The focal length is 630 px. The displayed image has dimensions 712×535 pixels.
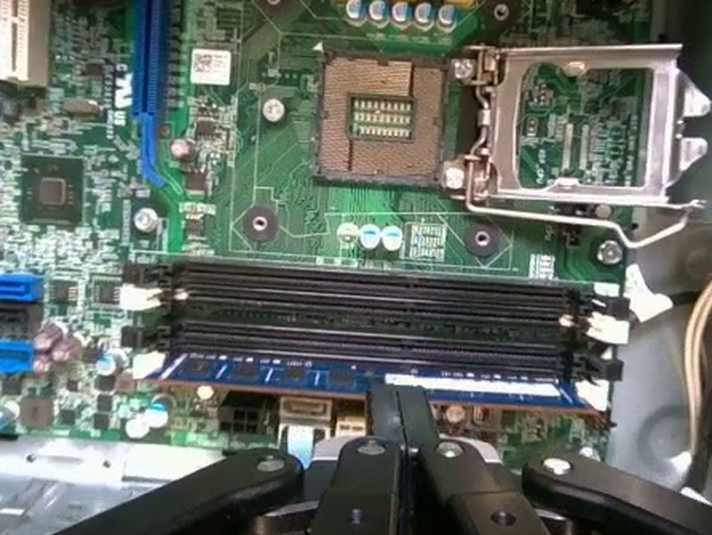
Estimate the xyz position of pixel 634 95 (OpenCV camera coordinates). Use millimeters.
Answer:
(92, -57, 205)

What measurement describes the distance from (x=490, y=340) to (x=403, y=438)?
86mm

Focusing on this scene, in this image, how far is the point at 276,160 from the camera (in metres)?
0.21

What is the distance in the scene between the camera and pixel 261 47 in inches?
8.08

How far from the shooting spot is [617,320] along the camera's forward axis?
20.0 cm

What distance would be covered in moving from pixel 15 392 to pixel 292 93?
142 mm

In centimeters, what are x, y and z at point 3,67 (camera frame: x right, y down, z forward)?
(-11.1, -6.3, 19.2)

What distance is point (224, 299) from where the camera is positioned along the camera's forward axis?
211 millimetres

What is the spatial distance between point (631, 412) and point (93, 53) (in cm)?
22.7

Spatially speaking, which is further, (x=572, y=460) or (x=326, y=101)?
(x=326, y=101)

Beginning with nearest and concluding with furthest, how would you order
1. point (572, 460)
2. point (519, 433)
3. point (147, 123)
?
point (572, 460) → point (147, 123) → point (519, 433)

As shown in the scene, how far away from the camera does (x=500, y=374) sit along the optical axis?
21.0 centimetres

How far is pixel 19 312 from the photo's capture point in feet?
0.70

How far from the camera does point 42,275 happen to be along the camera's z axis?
8.54 inches

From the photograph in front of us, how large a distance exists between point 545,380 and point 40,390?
0.17 m

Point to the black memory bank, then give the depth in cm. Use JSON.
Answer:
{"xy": [372, 312], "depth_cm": 21.2}

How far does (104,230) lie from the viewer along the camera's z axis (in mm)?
214

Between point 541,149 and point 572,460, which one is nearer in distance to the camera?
point 572,460
